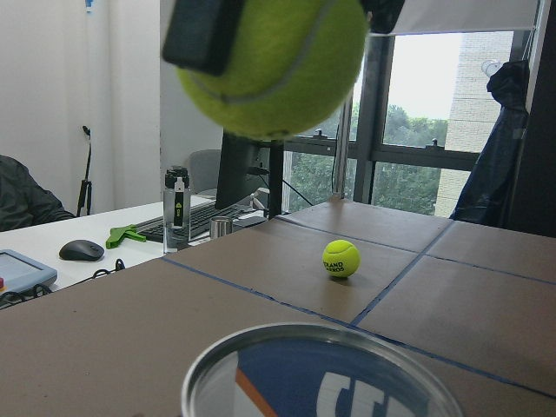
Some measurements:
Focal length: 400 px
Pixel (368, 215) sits 1226 mm from the camera.
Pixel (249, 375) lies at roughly 449 mm from the camera.
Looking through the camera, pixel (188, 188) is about 1040 mm away.
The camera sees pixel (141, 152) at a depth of 2415 mm.
